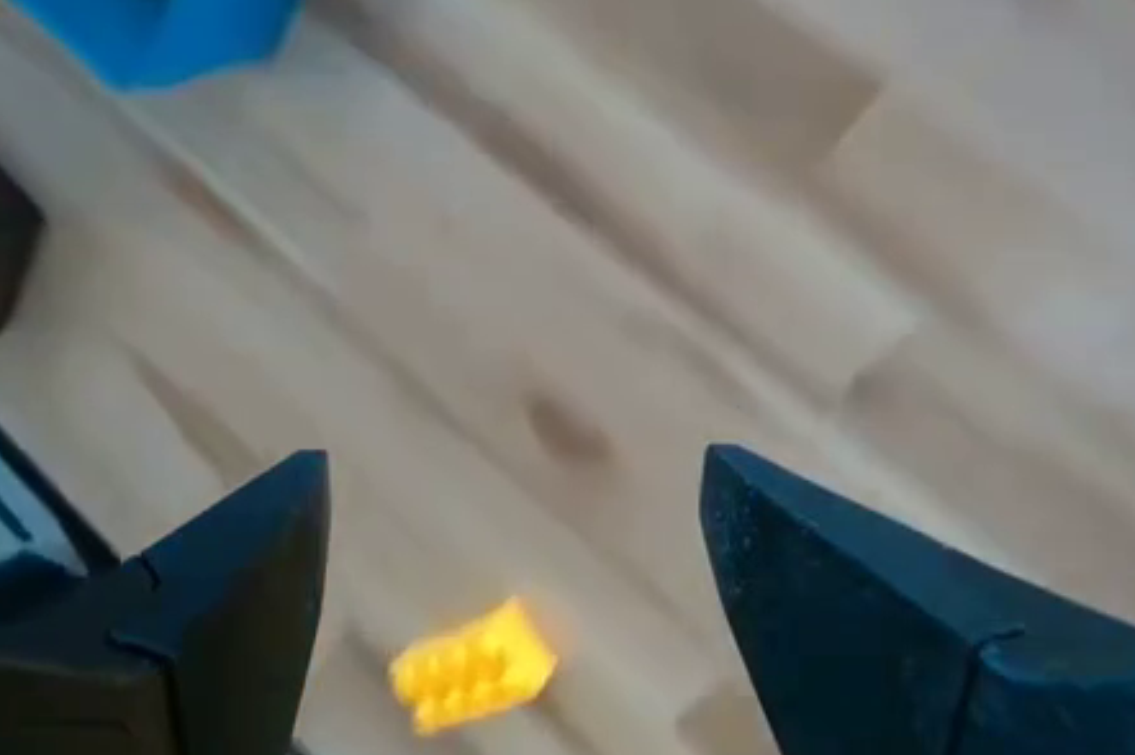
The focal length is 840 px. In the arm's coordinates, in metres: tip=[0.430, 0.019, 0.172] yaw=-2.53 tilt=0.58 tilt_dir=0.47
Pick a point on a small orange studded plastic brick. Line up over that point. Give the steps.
Small orange studded plastic brick: pixel (476, 671)
Going straight down, the gripper lands at: (797, 262)
Offset right in the image ≈ -0.099 m
Offset up in the image ≈ -0.174 m
Image right, in the arm's axes = (cos(yaw), sin(yaw)) = (cos(-2.53), sin(-2.53)) = (-0.819, -0.574)
Image up, in the arm's axes = (-sin(yaw), cos(yaw)) = (0.574, -0.819)
Move = offset right × image right + offset up × image up = -0.099 × (-0.819, -0.574) + (-0.174) × (0.574, -0.819) = (-0.019, 0.199) m
New position = tip + move = (0.430, 0.019) + (-0.019, 0.199) = (0.411, 0.218) m
Length of the move = √((-0.019)² + 0.199²) = 0.200 m
Lined up before the move (within 0.02 m)? 0.200 ≥ 0.02, so no
